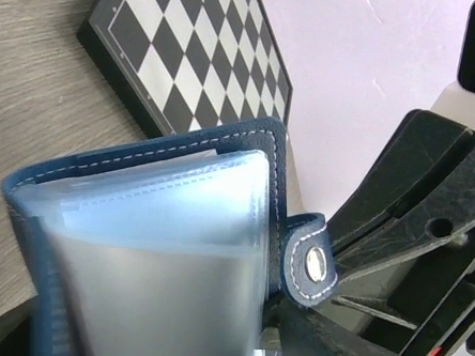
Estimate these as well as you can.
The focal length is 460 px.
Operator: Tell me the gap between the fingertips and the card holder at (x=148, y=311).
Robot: 3.8 cm
